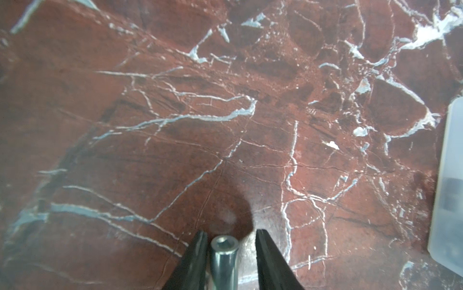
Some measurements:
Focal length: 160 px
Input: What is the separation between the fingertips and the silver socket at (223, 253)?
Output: Around 10 mm to the silver socket at (223, 253).
